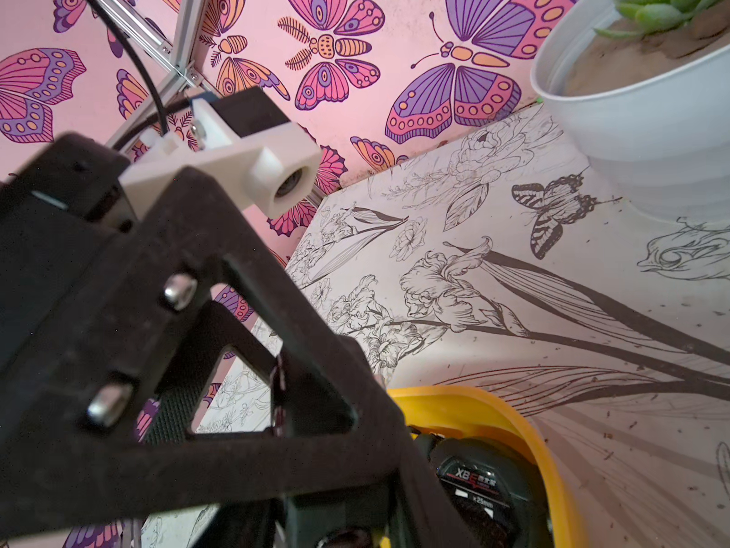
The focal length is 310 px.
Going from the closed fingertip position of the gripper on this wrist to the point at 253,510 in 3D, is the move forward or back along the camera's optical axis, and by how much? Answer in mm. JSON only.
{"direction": "back", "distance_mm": 31}

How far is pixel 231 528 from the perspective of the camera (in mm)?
59

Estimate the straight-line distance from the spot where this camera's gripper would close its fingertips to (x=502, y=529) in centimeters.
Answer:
11.8

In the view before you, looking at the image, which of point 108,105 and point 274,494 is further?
point 108,105

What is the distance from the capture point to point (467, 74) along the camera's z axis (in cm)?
42.0

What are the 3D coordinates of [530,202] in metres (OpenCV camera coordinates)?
(0.155, -0.064, 0.310)

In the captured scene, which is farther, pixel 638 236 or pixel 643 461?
pixel 638 236

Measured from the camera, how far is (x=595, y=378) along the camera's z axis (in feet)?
0.669

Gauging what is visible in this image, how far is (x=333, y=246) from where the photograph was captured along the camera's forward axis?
1.852 feet

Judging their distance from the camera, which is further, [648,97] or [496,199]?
[496,199]

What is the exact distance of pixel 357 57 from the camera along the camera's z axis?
0.460 m

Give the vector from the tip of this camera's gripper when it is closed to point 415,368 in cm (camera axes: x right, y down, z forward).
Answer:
(5.5, 3.3, 20.1)

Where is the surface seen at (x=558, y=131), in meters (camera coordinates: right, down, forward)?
(0.194, -0.136, 0.334)

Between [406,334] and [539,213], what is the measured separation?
6.39 inches

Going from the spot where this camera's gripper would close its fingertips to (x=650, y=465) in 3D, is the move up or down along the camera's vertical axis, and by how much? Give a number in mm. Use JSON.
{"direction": "down", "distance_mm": 40}

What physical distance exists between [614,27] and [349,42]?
363mm

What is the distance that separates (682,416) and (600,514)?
0.062 m

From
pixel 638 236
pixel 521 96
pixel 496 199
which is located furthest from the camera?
pixel 521 96

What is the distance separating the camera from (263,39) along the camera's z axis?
498 millimetres

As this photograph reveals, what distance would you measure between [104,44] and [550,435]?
865 millimetres

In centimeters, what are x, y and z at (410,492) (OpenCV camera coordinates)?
(1.0, 4.6, 7.1)

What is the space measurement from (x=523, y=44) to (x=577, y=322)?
312mm

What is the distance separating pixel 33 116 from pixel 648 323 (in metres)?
0.845

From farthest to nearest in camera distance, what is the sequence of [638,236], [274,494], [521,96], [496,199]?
1. [521,96]
2. [496,199]
3. [638,236]
4. [274,494]

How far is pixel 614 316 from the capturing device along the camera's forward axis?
0.215 metres

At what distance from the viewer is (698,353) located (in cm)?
18.2

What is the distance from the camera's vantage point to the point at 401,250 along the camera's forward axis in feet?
1.357
